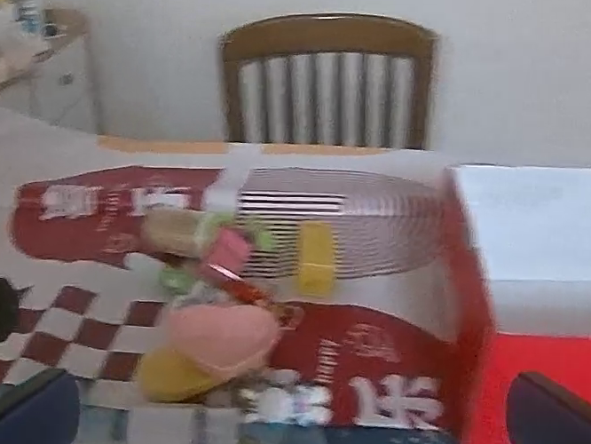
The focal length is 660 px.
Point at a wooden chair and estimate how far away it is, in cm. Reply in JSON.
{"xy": [328, 83], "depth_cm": 141.4}
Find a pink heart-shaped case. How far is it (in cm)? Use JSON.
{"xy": [222, 336], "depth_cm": 45.0}
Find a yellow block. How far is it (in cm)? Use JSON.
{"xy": [315, 260], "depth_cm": 53.6}
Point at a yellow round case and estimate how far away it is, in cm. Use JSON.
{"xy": [173, 376], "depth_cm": 44.8}
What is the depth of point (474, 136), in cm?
145.9
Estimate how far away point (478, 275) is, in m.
0.386
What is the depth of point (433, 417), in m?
0.426
